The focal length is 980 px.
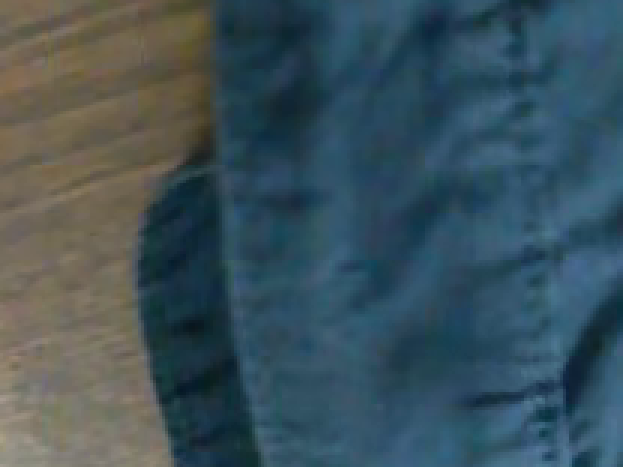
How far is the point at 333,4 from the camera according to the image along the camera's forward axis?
164mm

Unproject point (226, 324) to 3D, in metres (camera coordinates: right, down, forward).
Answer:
(-0.014, 0.016, 0.169)

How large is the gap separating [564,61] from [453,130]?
24 millimetres

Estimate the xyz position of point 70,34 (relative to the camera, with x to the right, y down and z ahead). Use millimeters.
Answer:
(-38, -32, 160)

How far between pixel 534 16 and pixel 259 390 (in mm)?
81

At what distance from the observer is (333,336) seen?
0.559ft

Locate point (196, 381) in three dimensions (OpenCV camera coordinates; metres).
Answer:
(-0.019, 0.025, 0.170)

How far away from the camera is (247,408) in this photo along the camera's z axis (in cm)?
17.1

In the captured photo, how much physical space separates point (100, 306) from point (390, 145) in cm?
5.6

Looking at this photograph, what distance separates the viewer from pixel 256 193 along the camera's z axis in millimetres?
165

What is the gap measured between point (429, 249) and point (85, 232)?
5.8 cm

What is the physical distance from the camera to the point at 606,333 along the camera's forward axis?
178mm

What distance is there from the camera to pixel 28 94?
0.528 ft

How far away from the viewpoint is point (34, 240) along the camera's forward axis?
16.5cm

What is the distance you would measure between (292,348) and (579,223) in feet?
0.186

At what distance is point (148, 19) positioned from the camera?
0.529 feet

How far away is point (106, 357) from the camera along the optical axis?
0.169 m

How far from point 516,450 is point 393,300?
0.037m
